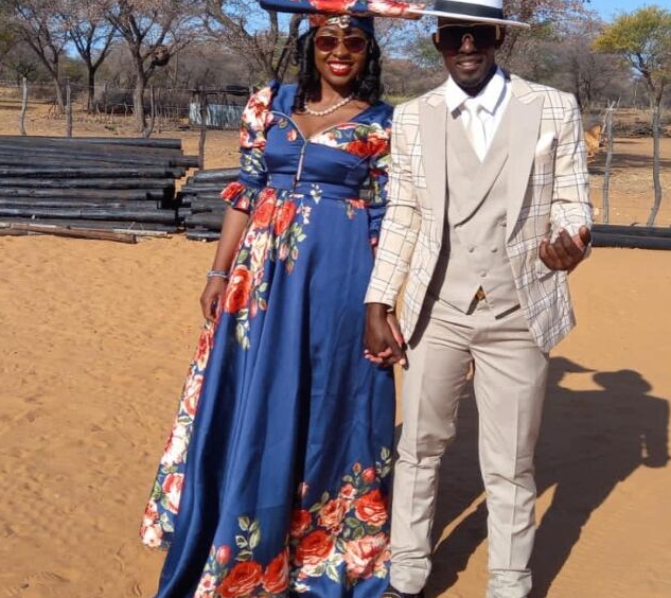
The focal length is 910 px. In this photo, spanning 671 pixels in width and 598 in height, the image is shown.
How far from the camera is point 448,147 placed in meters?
2.37

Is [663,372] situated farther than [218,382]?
Yes

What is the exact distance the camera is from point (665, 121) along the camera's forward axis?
39.0 metres

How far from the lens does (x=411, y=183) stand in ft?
8.10

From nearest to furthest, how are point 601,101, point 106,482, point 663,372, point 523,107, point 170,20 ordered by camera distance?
point 523,107 < point 106,482 < point 663,372 < point 170,20 < point 601,101

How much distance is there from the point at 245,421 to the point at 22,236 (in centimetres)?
720

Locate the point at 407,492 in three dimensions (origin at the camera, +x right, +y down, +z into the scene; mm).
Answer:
(205, 549, 2583)

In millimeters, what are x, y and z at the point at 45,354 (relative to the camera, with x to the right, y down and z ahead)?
(-1701, 326, 5317)

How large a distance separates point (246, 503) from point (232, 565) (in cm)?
18

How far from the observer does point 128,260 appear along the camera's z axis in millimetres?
8418

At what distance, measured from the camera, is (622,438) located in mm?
4432

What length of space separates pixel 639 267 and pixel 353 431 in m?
6.47

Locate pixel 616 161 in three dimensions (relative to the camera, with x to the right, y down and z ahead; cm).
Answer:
(706, -345, 2288)

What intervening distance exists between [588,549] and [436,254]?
1480mm

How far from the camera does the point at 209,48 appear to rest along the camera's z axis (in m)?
29.7

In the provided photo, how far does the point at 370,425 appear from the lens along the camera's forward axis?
8.76 feet

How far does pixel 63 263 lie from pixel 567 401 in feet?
15.9

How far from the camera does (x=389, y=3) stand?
2519 millimetres

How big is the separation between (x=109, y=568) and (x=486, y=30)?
80.2 inches

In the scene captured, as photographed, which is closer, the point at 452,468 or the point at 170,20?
the point at 452,468

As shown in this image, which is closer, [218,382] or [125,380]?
[218,382]

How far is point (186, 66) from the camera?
40.6m

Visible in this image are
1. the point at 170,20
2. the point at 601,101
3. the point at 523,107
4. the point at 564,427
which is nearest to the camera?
the point at 523,107
